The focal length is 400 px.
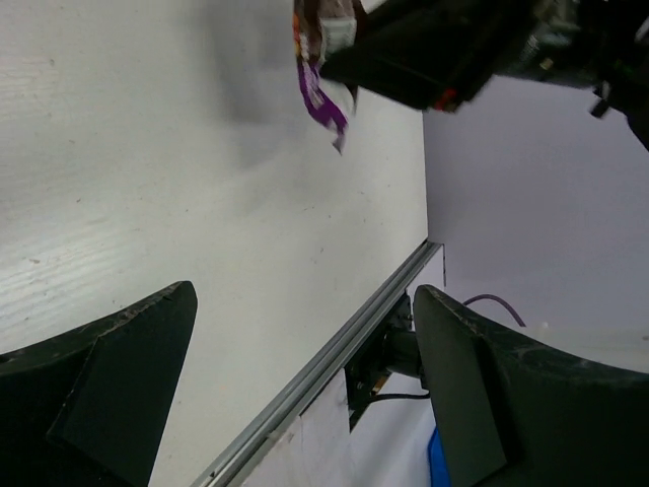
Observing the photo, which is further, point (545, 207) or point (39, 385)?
point (545, 207)

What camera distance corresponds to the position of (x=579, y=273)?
2.179 ft

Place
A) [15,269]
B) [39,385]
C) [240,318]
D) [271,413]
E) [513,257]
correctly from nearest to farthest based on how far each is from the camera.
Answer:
[39,385] < [15,269] < [240,318] < [271,413] < [513,257]

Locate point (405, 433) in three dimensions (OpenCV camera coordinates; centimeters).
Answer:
(16.0, 33.8, 71.9)

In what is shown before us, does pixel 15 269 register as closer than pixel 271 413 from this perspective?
Yes

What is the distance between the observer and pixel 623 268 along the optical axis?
0.63 metres

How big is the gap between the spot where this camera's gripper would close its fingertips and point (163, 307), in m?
0.05

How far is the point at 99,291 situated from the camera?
0.741 ft

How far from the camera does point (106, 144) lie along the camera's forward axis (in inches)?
8.74

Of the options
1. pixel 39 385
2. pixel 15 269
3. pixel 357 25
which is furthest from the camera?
pixel 357 25

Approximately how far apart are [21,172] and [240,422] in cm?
24.9

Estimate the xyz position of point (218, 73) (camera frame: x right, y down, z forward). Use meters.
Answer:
(-0.070, -0.125, 0.284)

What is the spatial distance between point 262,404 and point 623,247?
23.81 inches

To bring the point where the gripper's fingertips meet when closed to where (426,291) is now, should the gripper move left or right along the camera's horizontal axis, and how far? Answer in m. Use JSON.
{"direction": "right", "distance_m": 0.042}

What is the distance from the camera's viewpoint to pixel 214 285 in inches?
11.77

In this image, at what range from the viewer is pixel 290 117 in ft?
1.17

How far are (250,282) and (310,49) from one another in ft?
0.60

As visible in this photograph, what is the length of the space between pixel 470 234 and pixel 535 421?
2.360 ft

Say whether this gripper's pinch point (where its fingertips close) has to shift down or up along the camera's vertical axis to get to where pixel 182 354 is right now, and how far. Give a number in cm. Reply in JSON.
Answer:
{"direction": "down", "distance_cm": 2.0}

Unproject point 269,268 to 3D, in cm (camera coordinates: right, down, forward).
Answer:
(-4.2, 1.8, 35.1)

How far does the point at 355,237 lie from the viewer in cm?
48.3

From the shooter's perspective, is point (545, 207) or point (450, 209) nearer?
point (545, 207)

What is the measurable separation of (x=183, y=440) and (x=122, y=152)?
0.668 ft

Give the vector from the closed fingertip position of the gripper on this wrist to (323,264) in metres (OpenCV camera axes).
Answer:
(0.013, 0.001, 0.276)

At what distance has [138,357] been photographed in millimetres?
105

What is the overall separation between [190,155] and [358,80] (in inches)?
4.79

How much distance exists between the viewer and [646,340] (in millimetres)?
403
